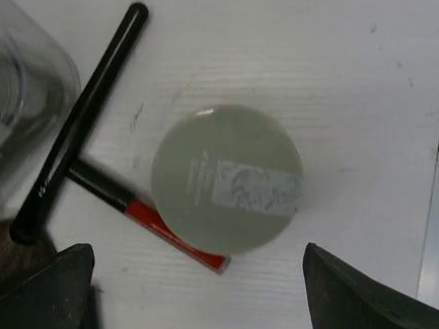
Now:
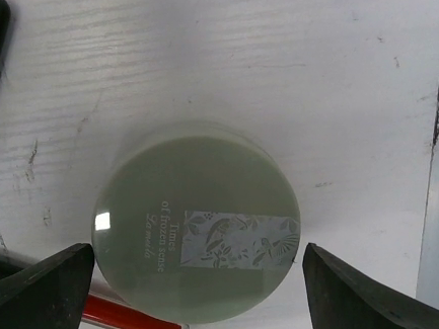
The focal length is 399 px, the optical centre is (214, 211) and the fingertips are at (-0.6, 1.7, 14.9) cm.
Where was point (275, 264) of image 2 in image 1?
[281, 210]
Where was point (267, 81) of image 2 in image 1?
[310, 85]
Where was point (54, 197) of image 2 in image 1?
[144, 146]
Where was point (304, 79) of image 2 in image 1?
[338, 87]
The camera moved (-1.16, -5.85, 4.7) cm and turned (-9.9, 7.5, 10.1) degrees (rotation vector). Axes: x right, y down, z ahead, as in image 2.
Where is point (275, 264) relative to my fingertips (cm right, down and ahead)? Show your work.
Match in image 1: (281, 210)
Lens distortion: small
With the camera's turn undone = (281, 210) rotated by (9.9, -7.5, -10.1) degrees = (222, 134)
Shift in y = 134 - 264 = -130 px
Pixels from centre = 134 - 211 = -77 px
Depth = (focal length * move down - pixels from centre * move ahead) / shift = (399 * (-5.85) - (-77) * 4.7) / (-130) = (-2334.15 - (-361.9)) / (-130) = -1972.25 / (-130) = 15.2 cm
Right of the camera = (x - centre x) * depth / focal length = (275 - 214) * 15.2 / 399 = 2.3 cm
Down from the camera = (y - centre y) * depth / focal length = (264 - 211) * 15.2 / 399 = 2.0 cm
Offset = (right, down, depth) - fingertips = (2.3, 2.0, 15.2) - (-0.6, 1.7, 14.9) = (2.9, 0.3, 0.3) cm
Between the fingers? maybe
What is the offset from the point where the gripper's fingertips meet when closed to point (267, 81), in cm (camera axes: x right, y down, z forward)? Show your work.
Match in image 1: (310, 85)
Lens distortion: small
With the camera's turn undone = (310, 85) rotated by (9.9, -7.5, -10.1) degrees = (230, -4)
Shift in y = -4 - 81 = -85 px
Pixels from centre = -4 - 211 = -215 px
Depth = (focal length * move down - pixels from centre * move ahead) / shift = (399 * (-5.85) - (-215) * 4.7) / (-85) = (-2334.15 - (-1010.5)) / (-85) = -1323.65 / (-85) = 15.6 cm
Right of the camera = (x - centre x) * depth / focal length = (267 - 214) * 15.6 / 399 = 2.1 cm
Down from the camera = (y - centre y) * depth / focal length = (81 - 211) * 15.6 / 399 = -5.1 cm
Offset = (right, down, depth) - fingertips = (2.1, -5.1, 15.6) - (-0.6, 1.7, 14.9) = (2.7, -6.8, 0.7) cm
Between the fingers? no
